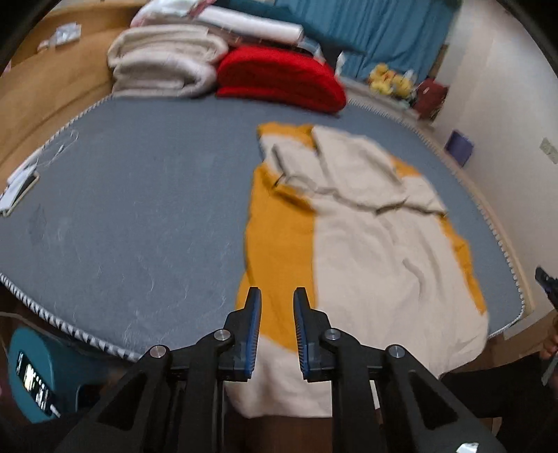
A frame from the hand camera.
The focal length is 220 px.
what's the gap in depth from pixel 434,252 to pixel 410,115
0.809 m.
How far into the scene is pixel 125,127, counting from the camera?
0.522 m.
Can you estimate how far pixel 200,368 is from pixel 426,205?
0.657 m.
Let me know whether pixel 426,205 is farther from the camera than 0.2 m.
Yes.
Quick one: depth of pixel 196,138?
0.528 m.
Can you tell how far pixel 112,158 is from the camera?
0.417 m.
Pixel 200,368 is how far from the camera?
0.060 m.
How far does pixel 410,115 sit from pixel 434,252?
1.412 m.
